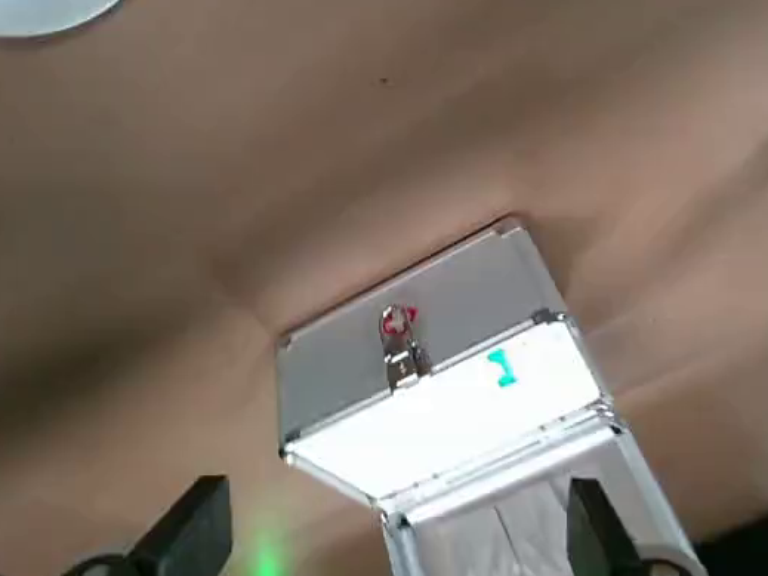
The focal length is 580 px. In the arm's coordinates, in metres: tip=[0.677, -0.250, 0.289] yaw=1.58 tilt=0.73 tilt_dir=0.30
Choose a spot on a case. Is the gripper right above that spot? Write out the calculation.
Case: pixel (446, 399)
Where the gripper would land: (304, 47)
Gap right in the picture ≈ 0.058 m
Gap up in the picture ≈ -0.235 m
Picture right, in the arm's axes = (cos(yaw), sin(yaw)) = (cos(1.58), sin(1.58)) = (-0.009, 1.000)
Picture up, in the arm's axes = (-sin(yaw), cos(yaw)) = (-1.000, -0.009)
Move = gap right × picture right + gap up × picture up = 0.058 × (-0.009, 1.000) + (-0.235) × (-1.000, -0.009) = (0.234, 0.060) m
Goal = tip + move = (0.677, -0.250) + (0.234, 0.060) = (0.911, -0.190) m
Length of the move = √(0.234² + 0.060²) = 0.242 m
Lined up (within 0.02 m)? 0.242 ≥ 0.02, so no
